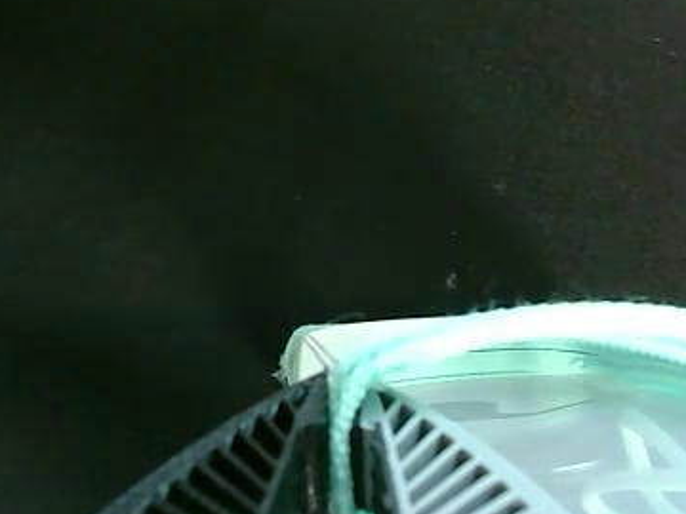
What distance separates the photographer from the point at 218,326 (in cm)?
27.2

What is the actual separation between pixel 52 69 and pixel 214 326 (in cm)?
9.2

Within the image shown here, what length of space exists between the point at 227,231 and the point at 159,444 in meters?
0.068

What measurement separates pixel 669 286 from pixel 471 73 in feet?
0.336

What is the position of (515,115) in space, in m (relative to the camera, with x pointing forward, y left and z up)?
(0.295, -0.059, 0.049)

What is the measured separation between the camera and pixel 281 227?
0.278 m

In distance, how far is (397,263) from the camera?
0.930 ft

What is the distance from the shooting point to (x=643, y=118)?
303mm

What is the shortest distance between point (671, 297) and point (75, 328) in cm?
19.9

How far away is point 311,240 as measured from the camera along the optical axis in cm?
27.9

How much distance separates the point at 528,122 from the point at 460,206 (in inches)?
1.53

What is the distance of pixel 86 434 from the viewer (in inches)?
10.36

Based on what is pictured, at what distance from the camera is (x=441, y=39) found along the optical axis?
29.2cm

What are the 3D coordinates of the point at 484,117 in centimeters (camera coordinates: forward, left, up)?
(29.3, -4.8, 4.8)

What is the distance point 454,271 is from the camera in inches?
11.28

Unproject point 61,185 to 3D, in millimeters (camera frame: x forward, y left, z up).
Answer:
(268, 84, 21)

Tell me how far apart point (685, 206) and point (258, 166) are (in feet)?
0.497

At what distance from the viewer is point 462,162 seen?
29.0 cm
